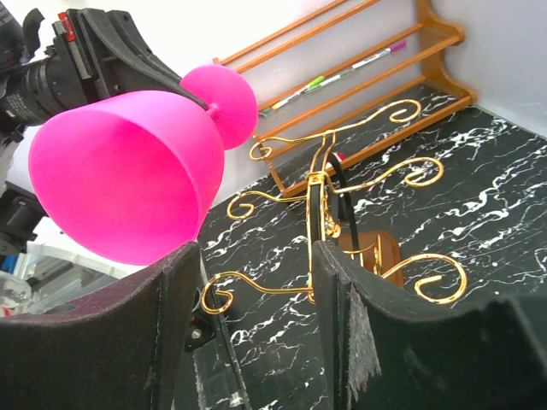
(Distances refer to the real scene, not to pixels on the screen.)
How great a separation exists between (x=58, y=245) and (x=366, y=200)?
0.562 metres

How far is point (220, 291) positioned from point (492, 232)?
506mm

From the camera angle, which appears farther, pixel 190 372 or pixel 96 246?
pixel 190 372

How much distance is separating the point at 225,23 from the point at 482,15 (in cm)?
50.5

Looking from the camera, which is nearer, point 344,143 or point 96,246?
point 96,246

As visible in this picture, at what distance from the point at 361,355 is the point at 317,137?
2.716ft

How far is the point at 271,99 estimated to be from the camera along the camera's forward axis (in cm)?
80.0

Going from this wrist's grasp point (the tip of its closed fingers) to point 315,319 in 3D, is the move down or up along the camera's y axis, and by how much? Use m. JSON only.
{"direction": "down", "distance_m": 0.175}

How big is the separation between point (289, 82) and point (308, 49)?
0.082 m

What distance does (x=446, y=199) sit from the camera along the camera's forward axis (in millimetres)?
626

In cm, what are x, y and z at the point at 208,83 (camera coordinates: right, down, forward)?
(-5.5, -10.4, 27.8)

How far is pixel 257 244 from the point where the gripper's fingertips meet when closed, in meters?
0.596

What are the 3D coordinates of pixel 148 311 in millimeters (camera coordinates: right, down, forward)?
(-32, 26, 84)

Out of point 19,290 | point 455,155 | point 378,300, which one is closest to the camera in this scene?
point 378,300

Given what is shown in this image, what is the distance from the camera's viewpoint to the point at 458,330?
0.045 meters

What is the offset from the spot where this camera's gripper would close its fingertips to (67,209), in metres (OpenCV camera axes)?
(-0.105, -0.016, 0.032)

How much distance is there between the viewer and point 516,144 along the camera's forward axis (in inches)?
25.26

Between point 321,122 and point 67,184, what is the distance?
2.407 ft

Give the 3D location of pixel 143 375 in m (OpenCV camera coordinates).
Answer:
(-0.032, 0.040, 0.080)

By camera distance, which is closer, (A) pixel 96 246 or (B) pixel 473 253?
(A) pixel 96 246

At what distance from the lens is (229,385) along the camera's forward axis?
1.850ft

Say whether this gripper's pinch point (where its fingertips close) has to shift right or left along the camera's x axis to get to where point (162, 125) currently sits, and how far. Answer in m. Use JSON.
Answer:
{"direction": "left", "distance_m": 0.046}

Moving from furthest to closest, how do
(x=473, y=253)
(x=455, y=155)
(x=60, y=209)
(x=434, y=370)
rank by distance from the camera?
1. (x=455, y=155)
2. (x=473, y=253)
3. (x=60, y=209)
4. (x=434, y=370)

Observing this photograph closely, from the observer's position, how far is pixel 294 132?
838mm

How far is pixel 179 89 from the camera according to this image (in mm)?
280

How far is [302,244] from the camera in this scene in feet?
2.268

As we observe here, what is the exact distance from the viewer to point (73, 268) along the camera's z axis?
0.970 meters
